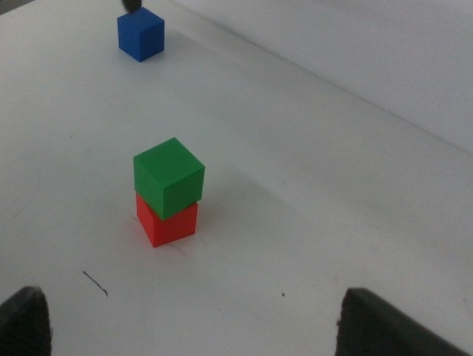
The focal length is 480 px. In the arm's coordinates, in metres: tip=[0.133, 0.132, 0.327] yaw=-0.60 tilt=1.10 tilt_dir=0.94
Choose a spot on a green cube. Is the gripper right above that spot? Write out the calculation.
Green cube: pixel (170, 176)
Going straight down, the gripper lands: below the picture
Error right in the picture ≈ 0.002 m
Error up in the picture ≈ 0.254 m
Picture right, in the arm's axes = (cos(yaw), sin(yaw)) = (cos(-0.60), sin(-0.60)) = (0.825, -0.565)
Picture up, in the arm's axes = (-sin(yaw), cos(yaw)) = (0.565, 0.825)
Move = error right * picture right + error up * picture up = 0.002 * (0.825, -0.565) + 0.254 * (0.565, 0.825) = (0.145, 0.208) m
Goal = tip + move = (0.133, 0.132) + (0.145, 0.208) = (0.278, 0.340) m
Length of the move = sqrt(0.145^2 + 0.208^2) = 0.254 m
Lined up (within 0.02 m)? 0.254 >= 0.02, so no
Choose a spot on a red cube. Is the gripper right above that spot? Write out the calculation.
Red cube: pixel (170, 222)
Going straight down, the gripper lands: below the picture
Error right in the picture ≈ 0.006 m
Error up in the picture ≈ 0.256 m
Picture right, in the arm's axes = (cos(yaw), sin(yaw)) = (cos(-0.60), sin(-0.60)) = (0.825, -0.565)
Picture up, in the arm's axes = (-sin(yaw), cos(yaw)) = (0.565, 0.825)
Move = error right * picture right + error up * picture up = 0.006 * (0.825, -0.565) + 0.256 * (0.565, 0.825) = (0.150, 0.208) m
Goal = tip + move = (0.133, 0.132) + (0.150, 0.208) = (0.283, 0.340) m
Length of the move = sqrt(0.150^2 + 0.208^2) = 0.256 m
Lined up (within 0.02 m)? 0.256 >= 0.02, so no
